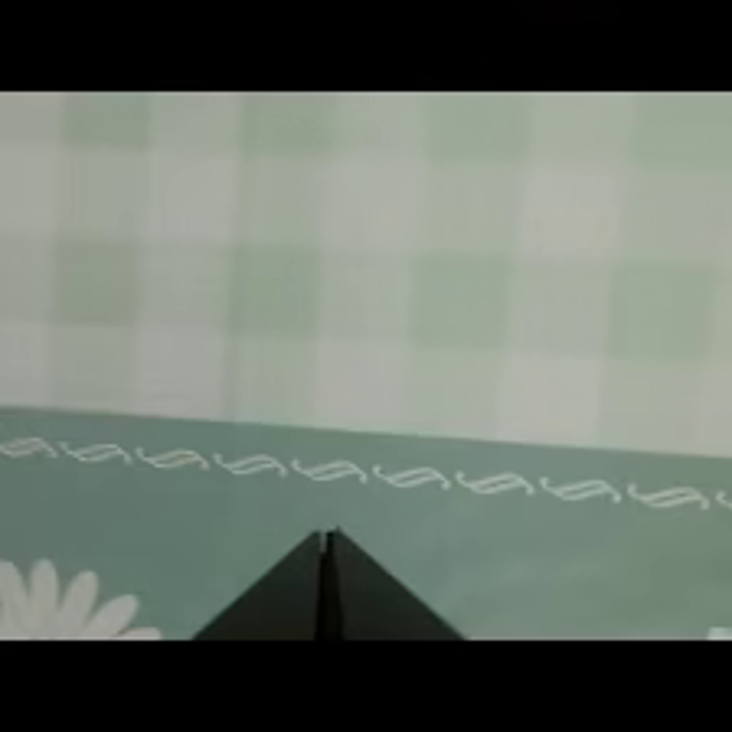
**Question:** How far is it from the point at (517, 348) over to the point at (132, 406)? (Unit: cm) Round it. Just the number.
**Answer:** 18

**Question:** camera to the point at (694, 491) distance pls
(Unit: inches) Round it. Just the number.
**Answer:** 13

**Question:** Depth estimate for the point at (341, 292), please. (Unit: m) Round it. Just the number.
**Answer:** 0.33

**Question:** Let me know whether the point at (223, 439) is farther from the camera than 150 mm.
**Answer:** yep

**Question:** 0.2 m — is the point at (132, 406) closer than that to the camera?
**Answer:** nope

